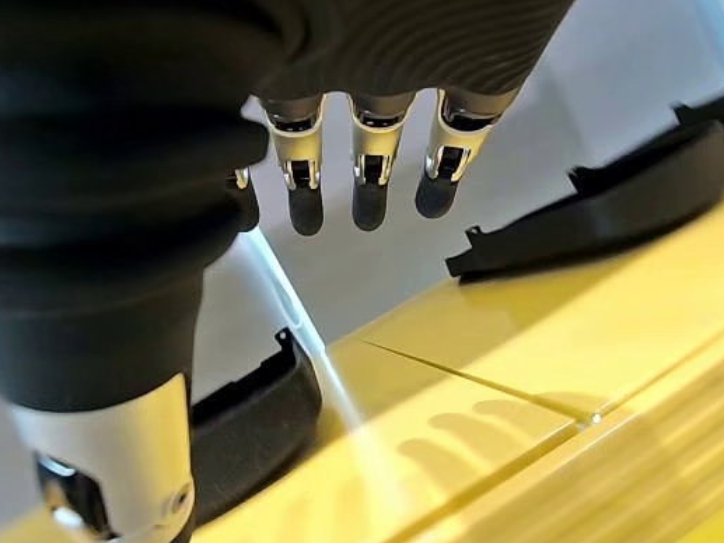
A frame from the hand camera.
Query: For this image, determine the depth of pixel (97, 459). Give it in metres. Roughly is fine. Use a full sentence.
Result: Along the camera's viewing axis, pixel (97, 459) is 0.07 m out.
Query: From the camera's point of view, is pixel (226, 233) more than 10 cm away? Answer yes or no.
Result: No.
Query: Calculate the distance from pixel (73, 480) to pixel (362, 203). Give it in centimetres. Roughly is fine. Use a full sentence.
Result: Pixel (73, 480) and pixel (362, 203) sit about 16 cm from each other.
